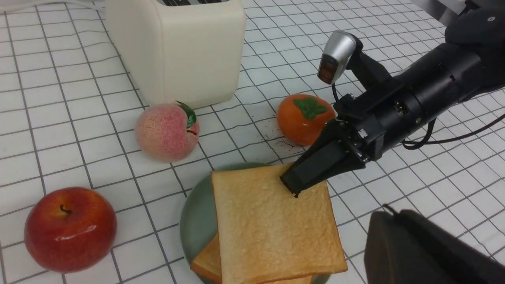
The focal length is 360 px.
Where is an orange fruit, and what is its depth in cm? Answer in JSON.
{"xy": [305, 113], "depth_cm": 49.4}
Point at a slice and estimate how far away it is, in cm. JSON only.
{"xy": [279, 239], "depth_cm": 34.0}
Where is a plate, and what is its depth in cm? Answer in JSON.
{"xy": [199, 220], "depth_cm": 41.5}
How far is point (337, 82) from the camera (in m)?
0.68
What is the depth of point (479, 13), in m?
0.34
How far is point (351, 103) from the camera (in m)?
0.33
